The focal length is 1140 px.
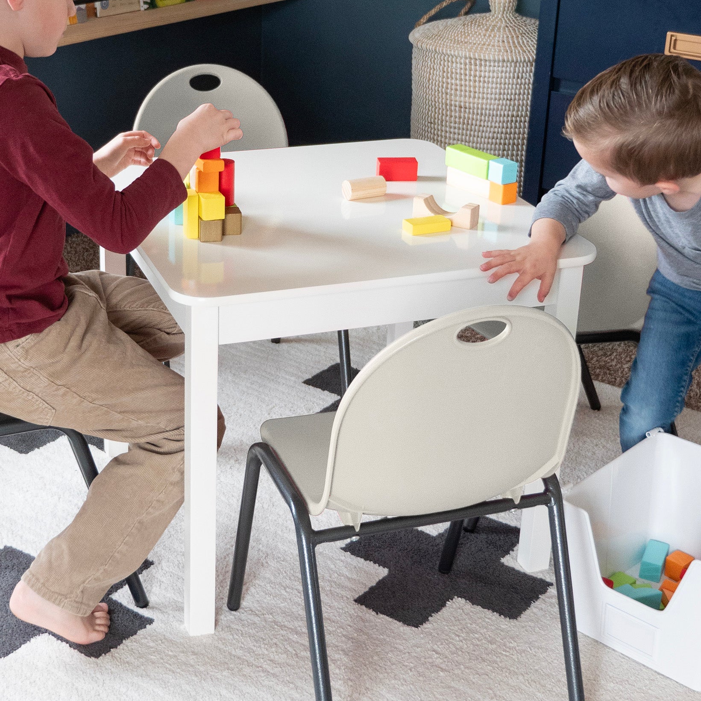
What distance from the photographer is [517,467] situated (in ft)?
5.02

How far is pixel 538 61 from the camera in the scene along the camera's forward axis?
9.32 feet

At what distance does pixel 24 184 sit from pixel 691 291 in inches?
45.1

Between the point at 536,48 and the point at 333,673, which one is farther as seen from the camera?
the point at 536,48

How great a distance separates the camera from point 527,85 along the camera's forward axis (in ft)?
10.4

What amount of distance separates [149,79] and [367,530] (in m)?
2.47

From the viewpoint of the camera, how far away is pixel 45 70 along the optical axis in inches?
127

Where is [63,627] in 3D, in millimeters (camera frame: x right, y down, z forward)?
(-441, 427, 1755)

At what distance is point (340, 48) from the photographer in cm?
383

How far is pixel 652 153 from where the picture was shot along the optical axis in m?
1.68

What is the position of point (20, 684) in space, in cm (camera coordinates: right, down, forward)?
(-49, 50, 170)

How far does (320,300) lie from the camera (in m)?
1.60

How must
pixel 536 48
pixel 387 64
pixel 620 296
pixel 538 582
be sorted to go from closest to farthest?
pixel 538 582, pixel 620 296, pixel 536 48, pixel 387 64

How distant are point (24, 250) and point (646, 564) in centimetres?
115

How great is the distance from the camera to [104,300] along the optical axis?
189 centimetres

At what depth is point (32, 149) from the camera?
1.46m

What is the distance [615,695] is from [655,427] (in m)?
0.51

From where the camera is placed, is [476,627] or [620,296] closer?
[476,627]

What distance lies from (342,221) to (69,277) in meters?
0.44

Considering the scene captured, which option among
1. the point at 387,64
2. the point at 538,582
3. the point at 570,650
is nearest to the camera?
the point at 570,650

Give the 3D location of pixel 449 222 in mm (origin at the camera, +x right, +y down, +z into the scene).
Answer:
(156, -203, 1816)

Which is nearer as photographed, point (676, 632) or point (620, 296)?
point (676, 632)

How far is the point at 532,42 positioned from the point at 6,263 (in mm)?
2009
